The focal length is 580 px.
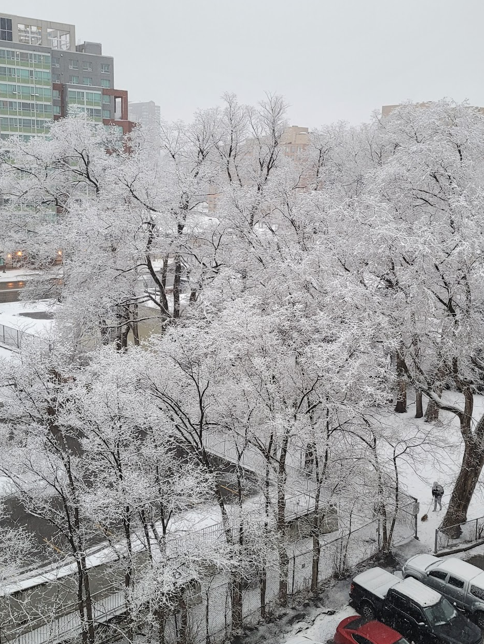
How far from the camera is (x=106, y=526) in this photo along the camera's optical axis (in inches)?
556

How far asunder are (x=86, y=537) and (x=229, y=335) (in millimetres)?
5668

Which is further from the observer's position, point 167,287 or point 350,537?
point 167,287

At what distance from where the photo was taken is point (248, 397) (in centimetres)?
1504

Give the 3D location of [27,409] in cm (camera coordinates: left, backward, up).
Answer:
(513, -1397, -209)

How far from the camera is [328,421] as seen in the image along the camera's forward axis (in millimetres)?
15450

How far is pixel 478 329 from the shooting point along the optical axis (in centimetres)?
1696

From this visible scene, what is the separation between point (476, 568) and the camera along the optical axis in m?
15.8

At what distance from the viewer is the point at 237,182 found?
29652 millimetres

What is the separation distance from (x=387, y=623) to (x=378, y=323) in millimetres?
7860

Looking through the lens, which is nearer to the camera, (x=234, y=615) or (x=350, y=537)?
(x=234, y=615)

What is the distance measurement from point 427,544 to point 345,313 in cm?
849

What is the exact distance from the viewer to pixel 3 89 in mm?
76106

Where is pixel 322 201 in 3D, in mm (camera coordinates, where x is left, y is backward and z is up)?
(-2925, -21255, 4374)

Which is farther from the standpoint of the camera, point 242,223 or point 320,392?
point 242,223

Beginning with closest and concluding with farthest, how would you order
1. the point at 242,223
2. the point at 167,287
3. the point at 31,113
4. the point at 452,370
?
the point at 452,370, the point at 242,223, the point at 167,287, the point at 31,113

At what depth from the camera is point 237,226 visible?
79.7 ft

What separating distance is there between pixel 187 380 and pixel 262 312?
3586 millimetres

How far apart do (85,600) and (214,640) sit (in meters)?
3.79

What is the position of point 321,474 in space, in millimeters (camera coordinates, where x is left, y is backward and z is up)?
(-2141, -15545, -4101)

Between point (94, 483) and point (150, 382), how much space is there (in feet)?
8.82

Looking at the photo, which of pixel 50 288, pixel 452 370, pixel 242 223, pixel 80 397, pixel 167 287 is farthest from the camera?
pixel 167 287

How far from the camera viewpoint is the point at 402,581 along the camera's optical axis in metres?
15.2
